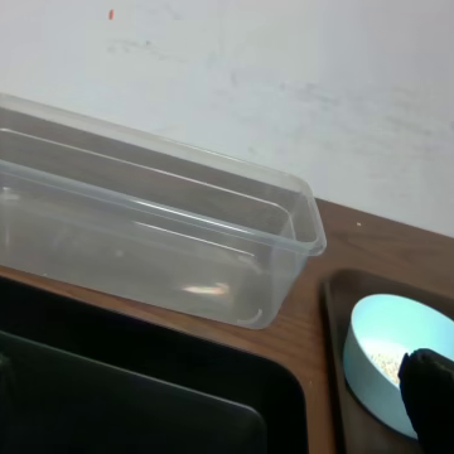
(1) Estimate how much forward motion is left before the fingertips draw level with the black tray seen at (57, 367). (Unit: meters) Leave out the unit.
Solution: 0.132
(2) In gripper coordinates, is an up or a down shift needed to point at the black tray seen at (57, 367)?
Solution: down
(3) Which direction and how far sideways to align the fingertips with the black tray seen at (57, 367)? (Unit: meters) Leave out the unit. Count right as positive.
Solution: -0.101
